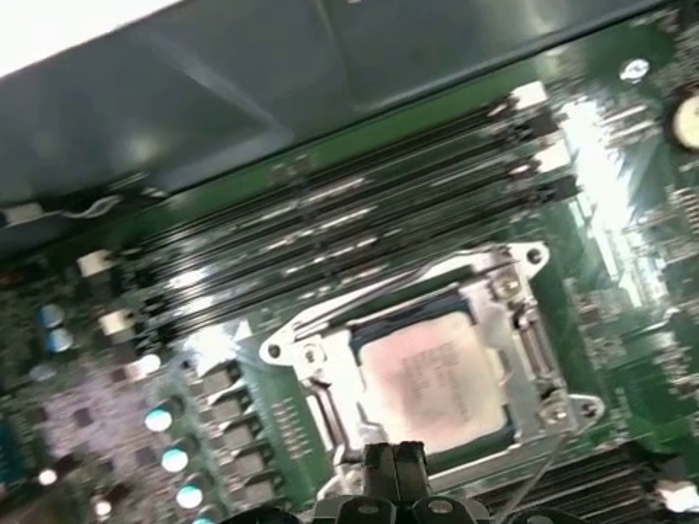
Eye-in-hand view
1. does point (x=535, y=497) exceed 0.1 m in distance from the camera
yes
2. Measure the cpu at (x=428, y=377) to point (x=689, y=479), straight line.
distance from the cpu at (x=428, y=377) to point (x=689, y=479) is roughly 0.099 m
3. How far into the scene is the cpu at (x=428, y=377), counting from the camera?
In this image, the depth of the cpu at (x=428, y=377) is roughly 0.194 m.
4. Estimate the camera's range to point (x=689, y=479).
From the viewpoint of this photo, point (x=689, y=479) is 0.199 m away.
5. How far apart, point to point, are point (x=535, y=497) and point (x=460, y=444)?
As the crow flies, point (x=535, y=497) to point (x=460, y=444) is 0.032 m.
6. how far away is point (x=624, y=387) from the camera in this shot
In camera coordinates, point (x=624, y=387) has a depth of 0.198 m.
